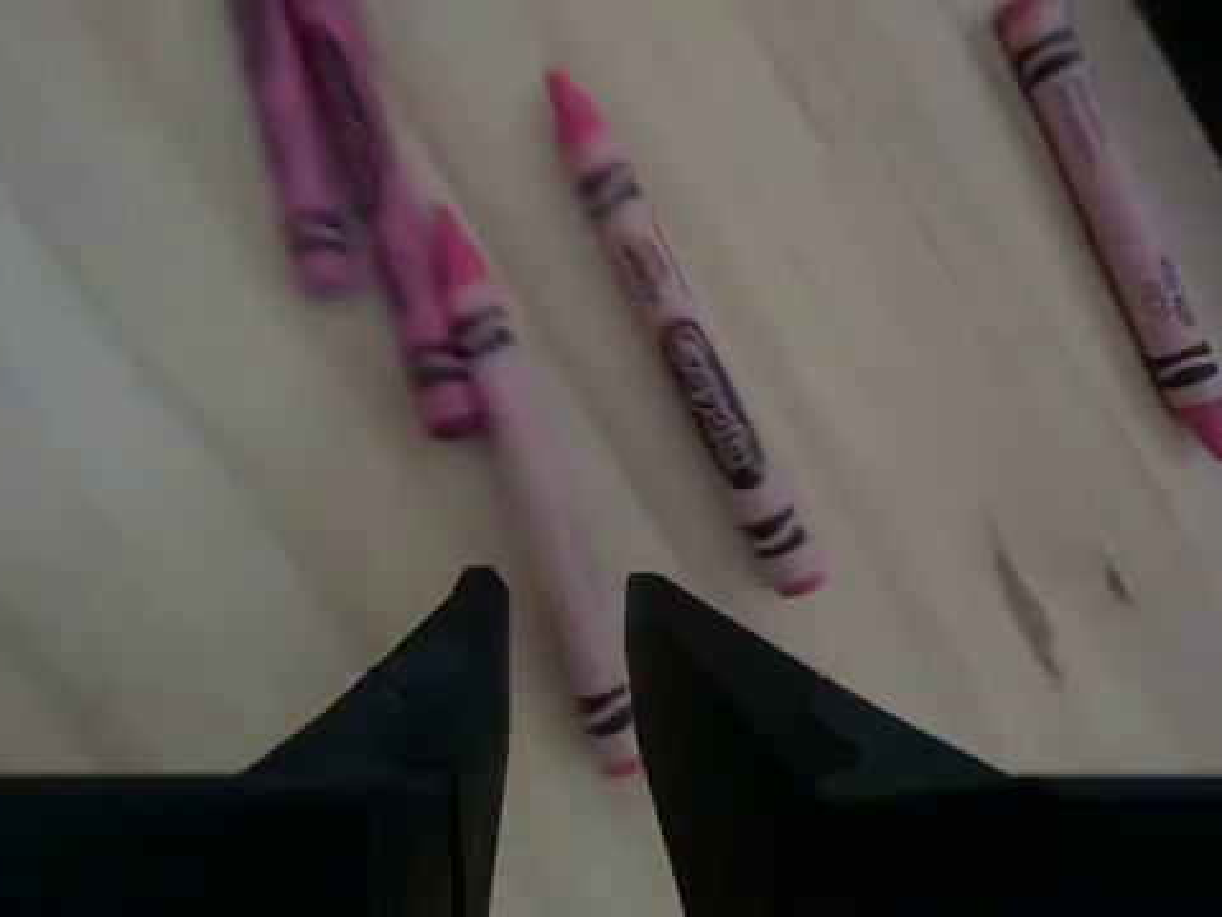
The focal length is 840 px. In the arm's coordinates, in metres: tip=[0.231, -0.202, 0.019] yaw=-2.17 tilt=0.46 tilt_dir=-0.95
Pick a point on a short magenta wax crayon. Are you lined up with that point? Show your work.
Short magenta wax crayon: at (281, 100)
Going straight down, the gripper lands at: (544, 593)
Error right in the image ≈ -0.040 m
Error up in the image ≈ 0.072 m
Image right, in the arm's axes = (cos(yaw), sin(yaw)) = (cos(-2.17), sin(-2.17)) = (-0.564, -0.826)
Image up, in the arm's axes = (-sin(yaw), cos(yaw)) = (0.826, -0.564)
Move = error right × image right + error up × image up = -0.040 × (-0.564, -0.826) + 0.072 × (0.826, -0.564) = (0.082, -0.008) m
New position = tip + move = (0.231, -0.202) + (0.082, -0.008) = (0.313, -0.210) m
Length of the move = √(0.082² + (-0.008)²) = 0.082 m
Lined up (within 0.02 m)? 0.082 ≥ 0.02, so no
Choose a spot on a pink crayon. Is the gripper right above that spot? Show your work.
Pink crayon: at (1182, 360)
Going straight down, the gripper lands at: (544, 593)
Error right in the image ≈ 0.117 m
Error up in the image ≈ 0.040 m
Image right, in the arm's axes = (cos(yaw), sin(yaw)) = (cos(-2.17), sin(-2.17)) = (-0.564, -0.826)
Image up, in the arm's axes = (-sin(yaw), cos(yaw)) = (0.826, -0.564)
Move = error right × image right + error up × image up = 0.117 × (-0.564, -0.826) + 0.040 × (0.826, -0.564) = (-0.033, -0.119) m
New position = tip + move = (0.231, -0.202) + (-0.033, -0.119) = (0.198, -0.321) m
Length of the move = √((-0.033)² + (-0.119)²) = 0.123 m
Lined up (within 0.02 m)? 0.123 ≥ 0.02, so no
